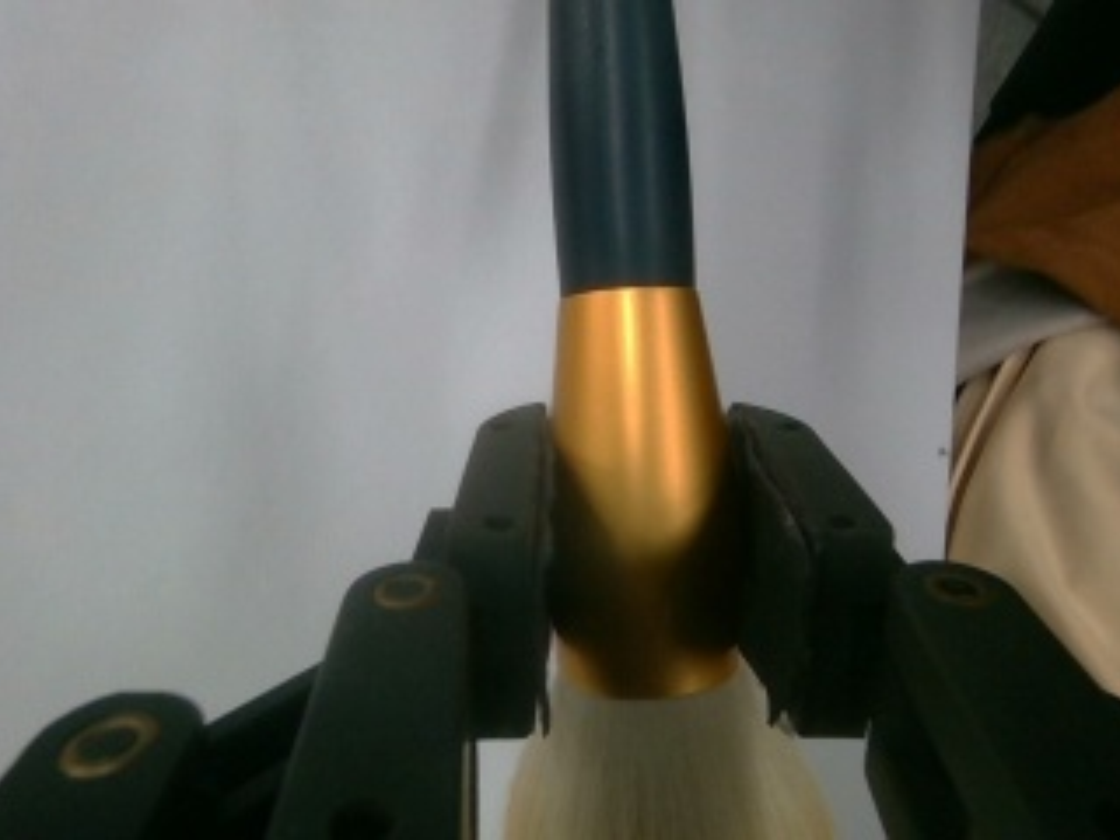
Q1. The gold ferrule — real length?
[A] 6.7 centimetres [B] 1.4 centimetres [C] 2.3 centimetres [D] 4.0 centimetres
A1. [D] 4.0 centimetres

